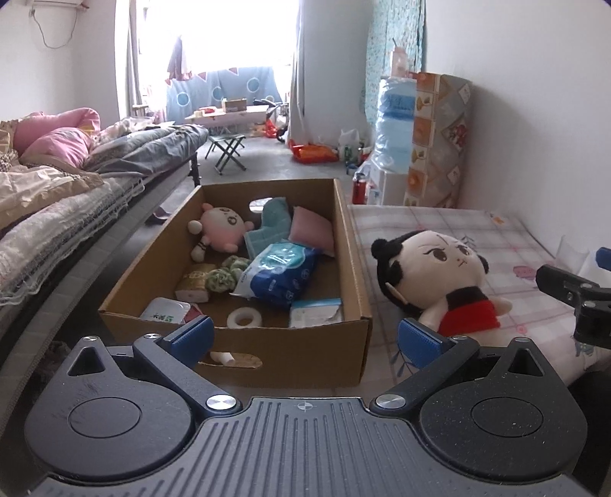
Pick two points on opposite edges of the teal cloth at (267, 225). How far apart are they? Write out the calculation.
Actual size ~ 9.9 cm
Edges: (244, 238), (290, 214)
Size in pixels = sqrt((290 - 244)**2 + (238 - 214)**2) = 52 px
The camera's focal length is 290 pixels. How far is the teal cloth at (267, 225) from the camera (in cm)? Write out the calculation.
Distance = focal length * actual size / size in pixels = 290 * 9.9 / 52 = 55.2 cm
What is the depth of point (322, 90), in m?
2.37
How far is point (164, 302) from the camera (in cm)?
33.7
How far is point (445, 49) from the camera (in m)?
0.88
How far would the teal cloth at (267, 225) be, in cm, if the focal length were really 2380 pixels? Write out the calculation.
Distance = focal length * actual size / size in pixels = 2380 * 9.9 / 52 = 453.1 cm
